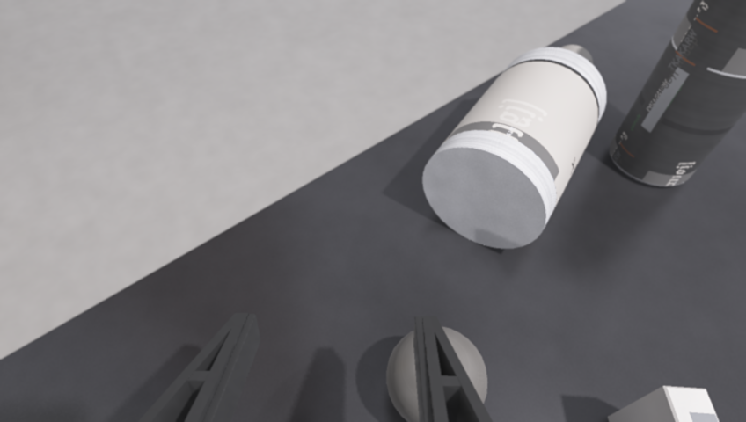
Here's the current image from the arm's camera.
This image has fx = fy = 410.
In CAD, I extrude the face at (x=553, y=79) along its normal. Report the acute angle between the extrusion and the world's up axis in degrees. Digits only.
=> 6
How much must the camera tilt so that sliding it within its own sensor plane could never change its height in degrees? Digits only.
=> 39
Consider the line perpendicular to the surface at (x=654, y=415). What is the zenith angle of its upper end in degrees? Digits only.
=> 90
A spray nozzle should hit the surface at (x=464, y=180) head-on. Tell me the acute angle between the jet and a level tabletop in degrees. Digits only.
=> 0
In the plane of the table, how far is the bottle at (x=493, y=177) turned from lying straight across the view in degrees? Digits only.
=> 56
